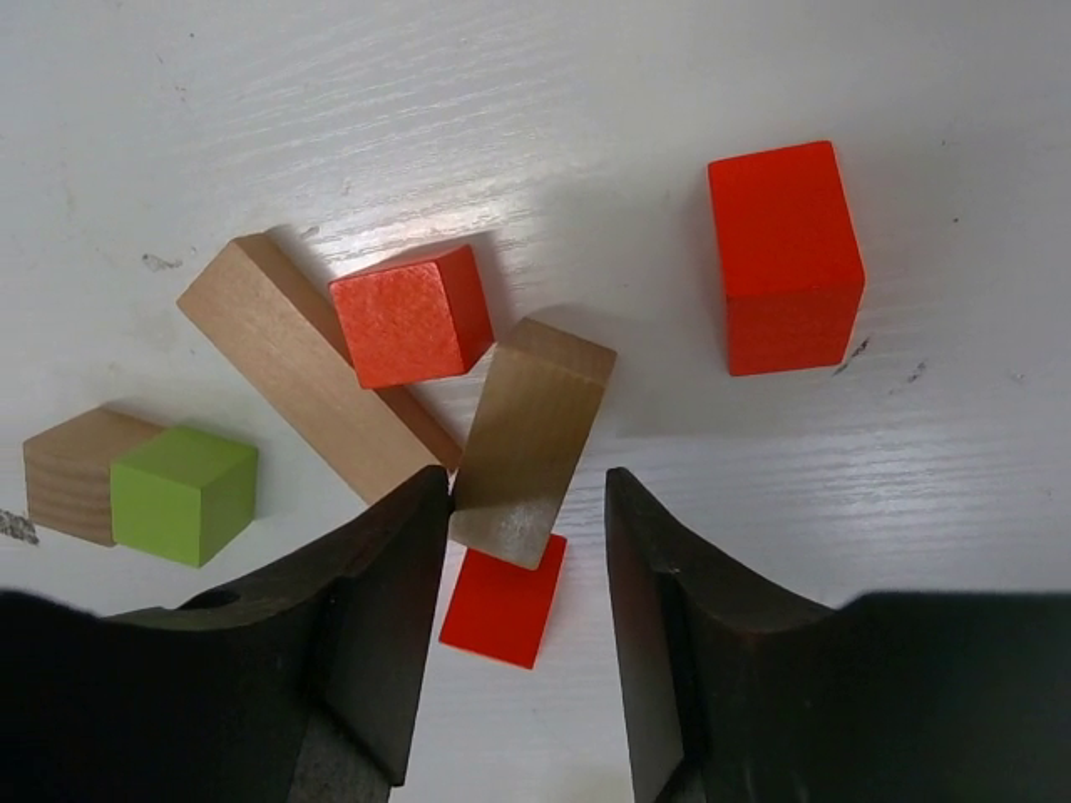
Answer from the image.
| closest to lens, the red block seen at (x=794, y=276) or the lime green block seen at (x=184, y=489) | The red block |
| width across the lime green block seen at (x=184, y=489) | 3.7 cm |
| grip width for the red block seen at (x=794, y=276) | 2.5 cm |
| the red block seen at (x=794, y=276) end-to-end length | 4.7 cm |
